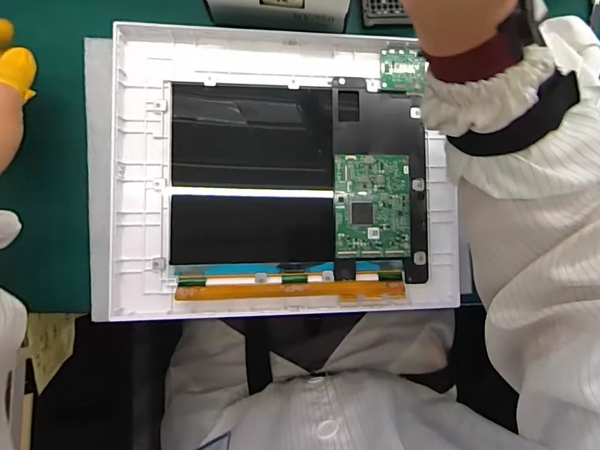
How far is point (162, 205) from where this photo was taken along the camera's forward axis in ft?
1.243

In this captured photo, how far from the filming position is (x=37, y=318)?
1.401 feet

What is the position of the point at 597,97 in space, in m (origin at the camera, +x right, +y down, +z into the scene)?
(0.314, -0.134, 0.388)

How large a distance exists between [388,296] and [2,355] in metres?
0.287

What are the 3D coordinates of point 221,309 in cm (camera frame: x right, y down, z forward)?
(-6.9, 7.6, 38.3)

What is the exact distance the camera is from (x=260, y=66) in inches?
14.98

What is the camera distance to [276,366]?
1.860ft

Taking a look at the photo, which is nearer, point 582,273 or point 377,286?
point 582,273

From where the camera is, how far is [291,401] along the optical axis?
417mm

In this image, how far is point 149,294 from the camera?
384mm

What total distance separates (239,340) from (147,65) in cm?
38.2

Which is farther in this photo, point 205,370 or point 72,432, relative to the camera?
point 72,432

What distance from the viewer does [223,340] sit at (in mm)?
603

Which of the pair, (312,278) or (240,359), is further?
(240,359)

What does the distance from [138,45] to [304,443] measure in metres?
0.371

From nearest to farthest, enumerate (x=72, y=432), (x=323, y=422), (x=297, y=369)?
(x=323, y=422), (x=297, y=369), (x=72, y=432)

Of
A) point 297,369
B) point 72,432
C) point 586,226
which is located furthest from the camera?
point 72,432

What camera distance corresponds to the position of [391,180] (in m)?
0.373

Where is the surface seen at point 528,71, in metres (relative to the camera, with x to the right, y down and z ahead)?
(0.115, -0.077, 0.189)

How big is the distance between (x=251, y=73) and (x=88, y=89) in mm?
143

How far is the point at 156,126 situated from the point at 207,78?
64mm

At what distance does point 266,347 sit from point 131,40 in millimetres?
410

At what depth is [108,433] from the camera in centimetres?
82.3
